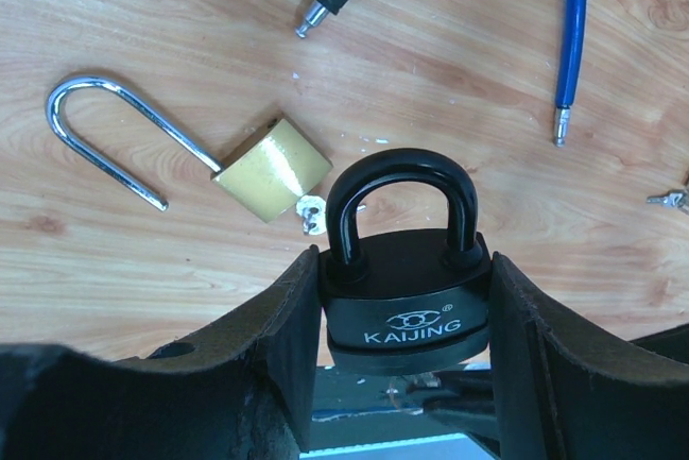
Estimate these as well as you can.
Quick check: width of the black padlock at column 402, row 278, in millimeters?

50 mm

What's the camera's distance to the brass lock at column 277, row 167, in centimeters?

26.9 cm

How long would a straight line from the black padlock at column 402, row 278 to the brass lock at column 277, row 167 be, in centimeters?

16.4 cm

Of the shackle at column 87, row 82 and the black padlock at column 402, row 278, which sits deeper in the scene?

the shackle

